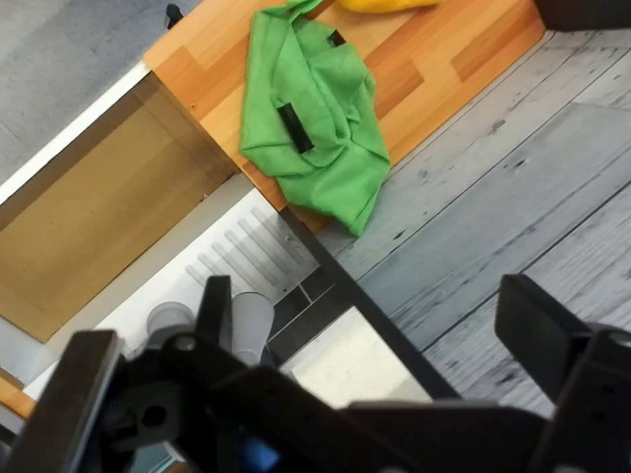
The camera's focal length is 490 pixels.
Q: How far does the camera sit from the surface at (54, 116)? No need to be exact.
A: 36 in
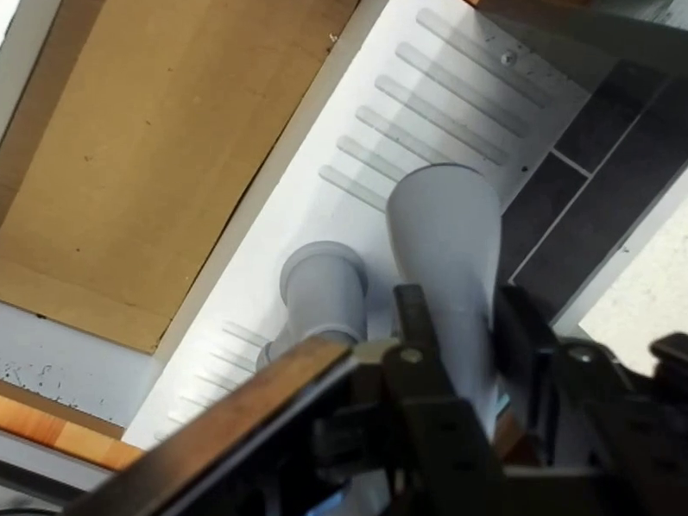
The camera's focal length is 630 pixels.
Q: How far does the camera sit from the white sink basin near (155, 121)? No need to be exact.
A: 16 in
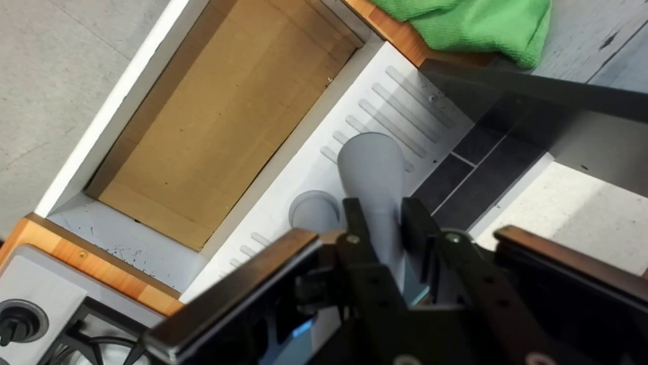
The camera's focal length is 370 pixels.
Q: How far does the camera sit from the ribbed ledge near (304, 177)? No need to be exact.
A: 14 in
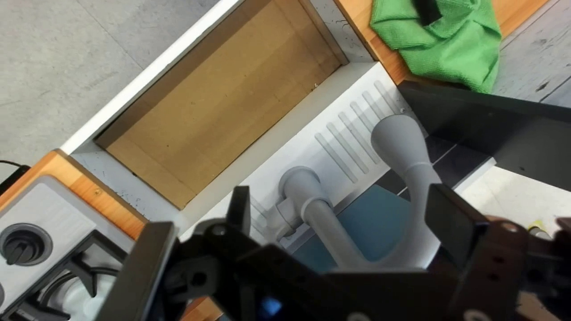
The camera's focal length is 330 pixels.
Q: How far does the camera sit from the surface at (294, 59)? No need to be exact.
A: 18 in
